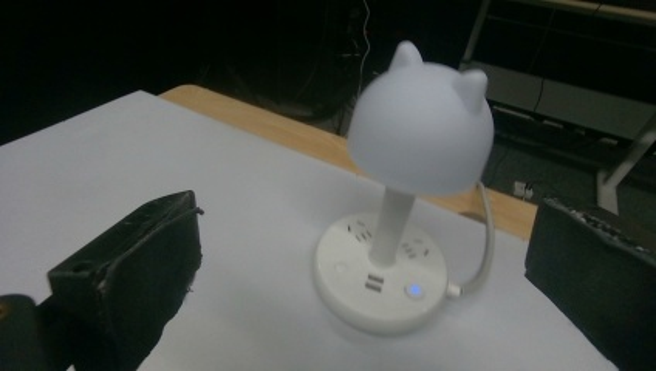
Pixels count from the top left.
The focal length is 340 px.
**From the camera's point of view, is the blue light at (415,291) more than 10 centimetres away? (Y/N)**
Y

